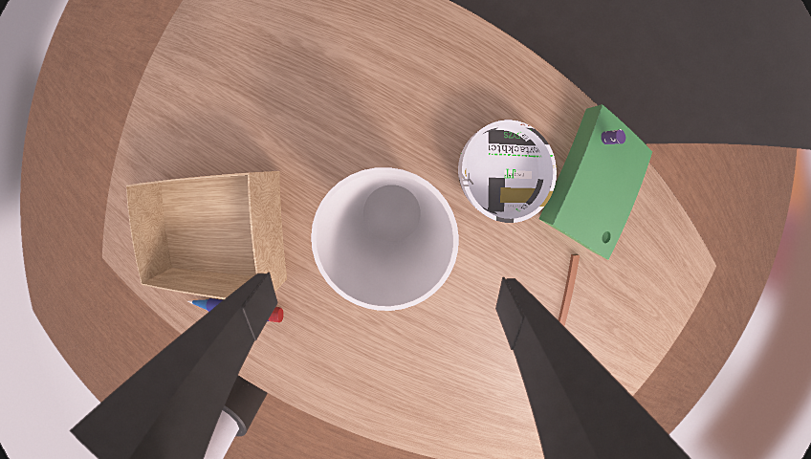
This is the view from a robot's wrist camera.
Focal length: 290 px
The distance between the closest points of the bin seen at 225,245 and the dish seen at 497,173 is 170 millimetres.
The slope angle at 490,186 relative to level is 0 deg.
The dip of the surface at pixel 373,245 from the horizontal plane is 83 deg.
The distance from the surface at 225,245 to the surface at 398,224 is 194 millimetres.
